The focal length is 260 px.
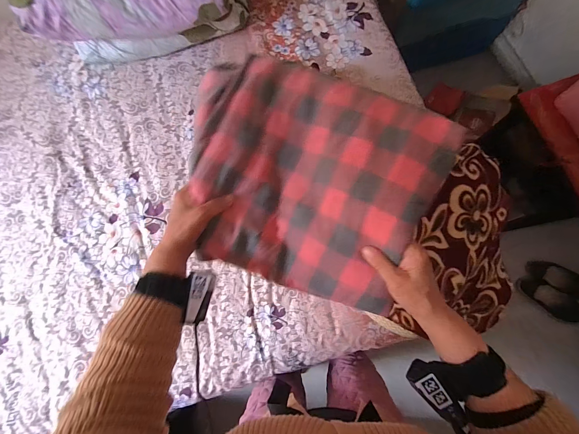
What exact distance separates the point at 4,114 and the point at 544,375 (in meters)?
2.50

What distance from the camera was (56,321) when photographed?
72.6 centimetres

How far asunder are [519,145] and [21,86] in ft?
6.30

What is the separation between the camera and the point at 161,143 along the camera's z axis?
81.4 cm

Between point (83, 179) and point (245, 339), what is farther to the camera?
point (83, 179)

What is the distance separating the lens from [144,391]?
285 millimetres

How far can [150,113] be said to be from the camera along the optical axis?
0.84 m

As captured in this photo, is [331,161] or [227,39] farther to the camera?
[227,39]

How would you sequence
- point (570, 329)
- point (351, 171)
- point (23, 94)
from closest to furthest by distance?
point (351, 171) < point (23, 94) < point (570, 329)

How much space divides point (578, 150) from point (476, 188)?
0.53 meters

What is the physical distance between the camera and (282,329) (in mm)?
676

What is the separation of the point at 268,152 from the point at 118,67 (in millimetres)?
834

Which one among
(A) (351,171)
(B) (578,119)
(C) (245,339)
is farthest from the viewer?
(B) (578,119)

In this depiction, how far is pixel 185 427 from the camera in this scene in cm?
107.7

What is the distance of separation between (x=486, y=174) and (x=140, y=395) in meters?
0.75

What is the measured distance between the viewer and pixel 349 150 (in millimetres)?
372

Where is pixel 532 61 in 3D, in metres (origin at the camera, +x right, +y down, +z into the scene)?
(1.242, -0.798, 1.345)

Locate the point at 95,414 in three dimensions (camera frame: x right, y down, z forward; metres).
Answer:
(-0.186, 0.190, 0.253)

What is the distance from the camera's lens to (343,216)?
0.35 m

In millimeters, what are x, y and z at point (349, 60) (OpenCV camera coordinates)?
(184, -480, 807)

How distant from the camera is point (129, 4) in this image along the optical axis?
0.67m

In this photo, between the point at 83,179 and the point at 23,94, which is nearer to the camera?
the point at 83,179

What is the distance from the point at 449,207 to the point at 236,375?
66.2 cm
